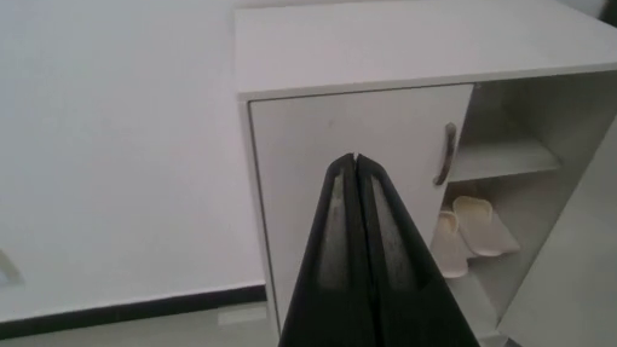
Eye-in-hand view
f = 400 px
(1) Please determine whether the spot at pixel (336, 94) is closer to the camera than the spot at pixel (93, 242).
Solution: yes
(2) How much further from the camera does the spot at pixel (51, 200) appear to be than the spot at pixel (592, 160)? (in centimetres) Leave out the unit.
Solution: 20.7
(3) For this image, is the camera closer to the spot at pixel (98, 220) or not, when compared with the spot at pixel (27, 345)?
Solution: yes
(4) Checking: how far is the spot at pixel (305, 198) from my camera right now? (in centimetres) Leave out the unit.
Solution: 48.7
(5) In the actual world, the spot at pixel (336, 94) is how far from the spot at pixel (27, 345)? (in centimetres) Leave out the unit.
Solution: 105.9
